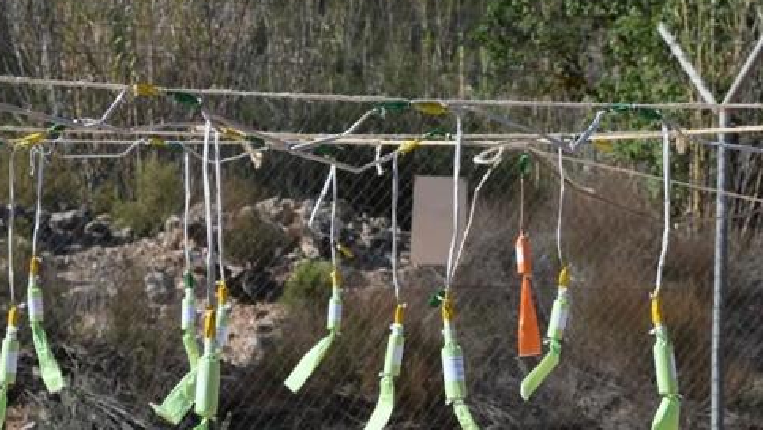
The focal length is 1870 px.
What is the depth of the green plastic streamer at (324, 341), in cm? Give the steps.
Endpoints: (340, 270), (289, 392)
Real span ≈ 39.6 cm
Span in pixels = √((340 - 289)² + (392 - 270)²) = 132 px
Distance from the camera = focal length × real span / span in pixels = 1870 × 39.6 / 132 = 561.0 cm
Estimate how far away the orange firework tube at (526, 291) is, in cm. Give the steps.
Endpoints: (526, 233), (529, 359)
Real span ≈ 40.0 cm
Span in pixels = √((529 - 526)² + (359 - 233)²) = 126 px
Distance from the camera = focal length × real span / span in pixels = 1870 × 40.0 / 126 = 593.7 cm
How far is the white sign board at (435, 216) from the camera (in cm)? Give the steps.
Endpoints: (442, 175), (436, 267)
Real span ≈ 33.8 cm
Span in pixels = √((442 - 436)² + (267 - 175)²) = 92 px
Distance from the camera = focal length × real span / span in pixels = 1870 × 33.8 / 92 = 687.0 cm
